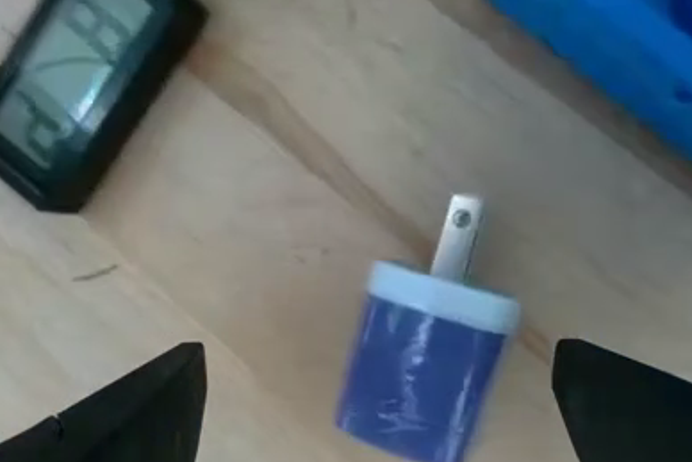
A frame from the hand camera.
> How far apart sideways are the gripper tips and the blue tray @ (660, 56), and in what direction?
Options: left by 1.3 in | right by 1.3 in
right by 1.3 in
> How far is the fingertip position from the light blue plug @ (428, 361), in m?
0.012 m
